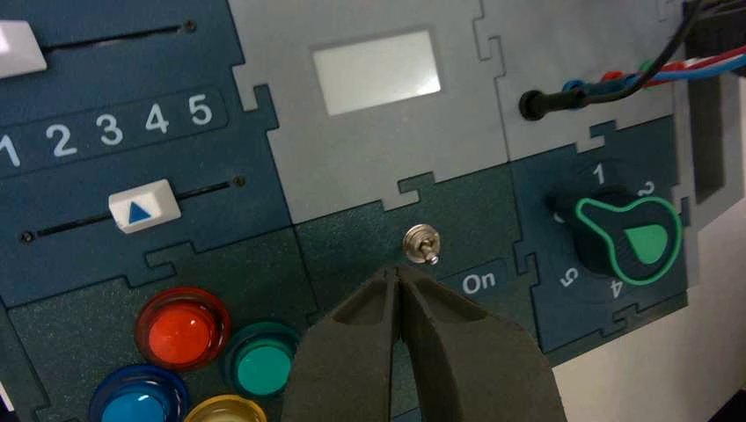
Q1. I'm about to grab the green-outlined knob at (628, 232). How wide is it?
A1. ~5.2 cm

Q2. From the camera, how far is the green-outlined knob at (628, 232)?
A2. ~18.0 cm

